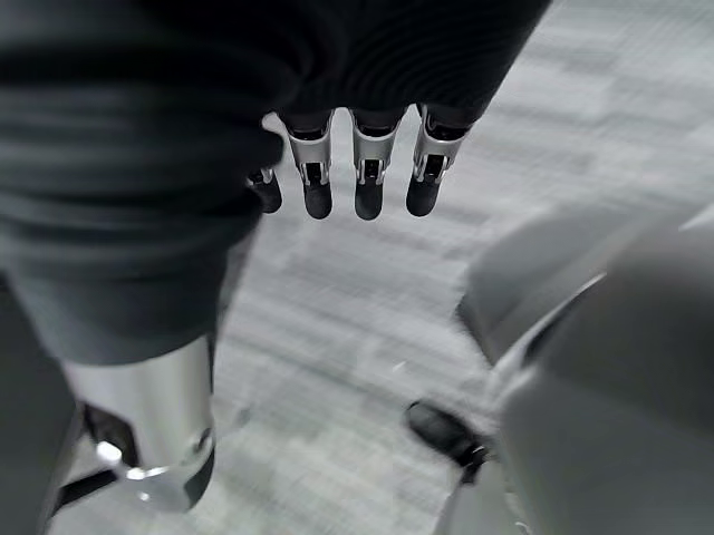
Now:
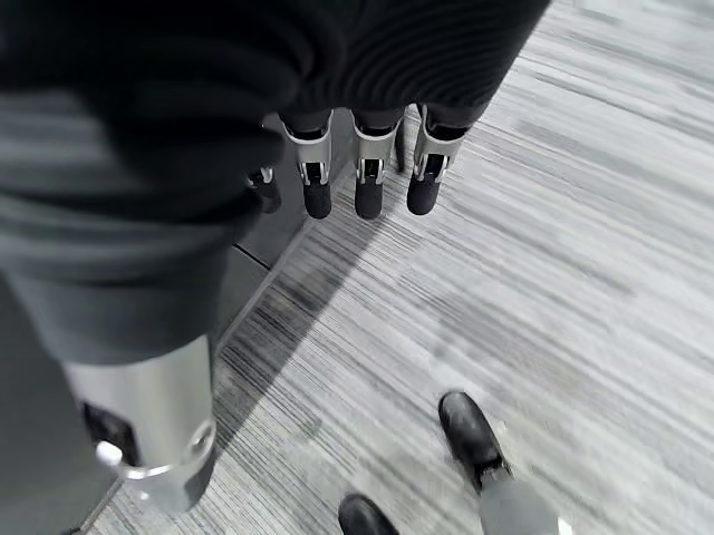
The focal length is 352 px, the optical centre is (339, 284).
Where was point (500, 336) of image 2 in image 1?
[383, 296]
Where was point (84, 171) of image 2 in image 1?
on the gripper
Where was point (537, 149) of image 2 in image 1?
hidden
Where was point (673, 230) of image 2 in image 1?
[524, 154]
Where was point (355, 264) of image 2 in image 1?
[248, 261]
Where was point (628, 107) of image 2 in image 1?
hidden
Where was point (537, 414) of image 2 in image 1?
[424, 359]
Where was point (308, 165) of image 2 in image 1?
on the gripper
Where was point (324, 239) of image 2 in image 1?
hidden
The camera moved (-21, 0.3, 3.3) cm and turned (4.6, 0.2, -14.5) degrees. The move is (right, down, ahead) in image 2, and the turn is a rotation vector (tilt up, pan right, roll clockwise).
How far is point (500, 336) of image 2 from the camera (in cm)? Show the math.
In image 1: (383, 296)
Lens distortion: small
Corrected for the turn = (383, 296) rotated by (-4.6, -0.2, 14.5) degrees = (374, 335)
Parallax in x = 374 − 500 = -126 px
Pixels from centre = 374 − 339 = 35 px
Depth = (focal length × move right − pixels from centre × move ahead) / parallax = (352 × (-21) − 35 × 3.3) / (-126) = (-7392 − 115.5) / (-126) = -7507.5 / (-126) = 59.6 cm
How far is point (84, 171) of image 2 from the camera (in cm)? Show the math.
In image 1: it moves with the camera, so can't triangulate
Depth by eye ≈ 4.2 cm
